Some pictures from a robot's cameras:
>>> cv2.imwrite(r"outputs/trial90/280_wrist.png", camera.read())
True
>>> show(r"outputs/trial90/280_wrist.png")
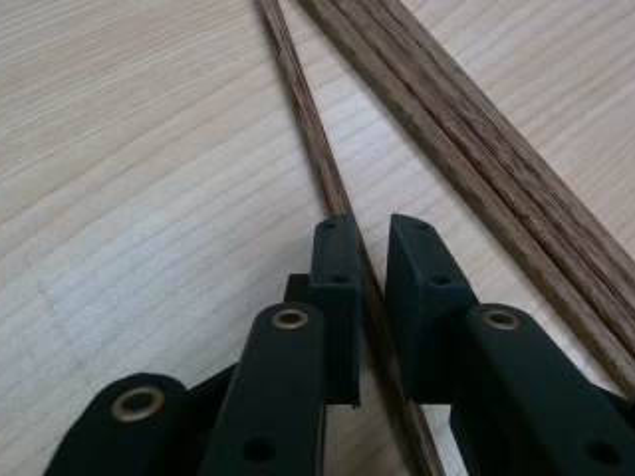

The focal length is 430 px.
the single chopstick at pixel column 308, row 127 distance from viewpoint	128 millimeters
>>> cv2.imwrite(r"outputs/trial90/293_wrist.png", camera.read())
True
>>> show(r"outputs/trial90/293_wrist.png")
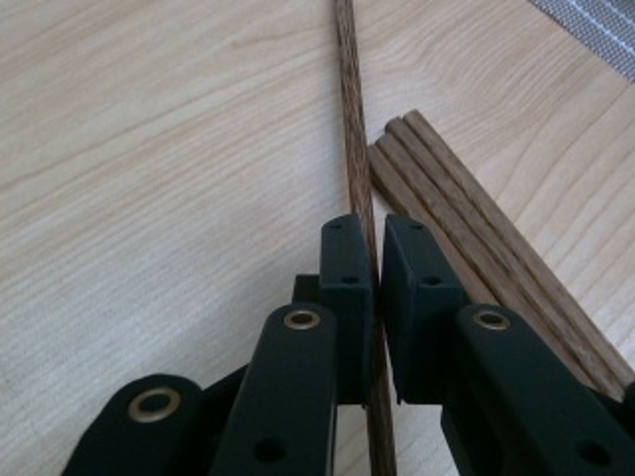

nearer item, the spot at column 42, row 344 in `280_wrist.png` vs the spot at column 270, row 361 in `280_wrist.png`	the spot at column 270, row 361 in `280_wrist.png`
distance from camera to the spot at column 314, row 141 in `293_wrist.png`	148 millimeters
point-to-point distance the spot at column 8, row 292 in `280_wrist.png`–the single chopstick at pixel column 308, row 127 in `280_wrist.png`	90 millimeters
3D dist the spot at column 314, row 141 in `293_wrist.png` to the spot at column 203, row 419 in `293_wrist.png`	106 millimeters
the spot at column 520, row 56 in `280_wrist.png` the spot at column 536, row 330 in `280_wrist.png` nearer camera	the spot at column 536, row 330 in `280_wrist.png`
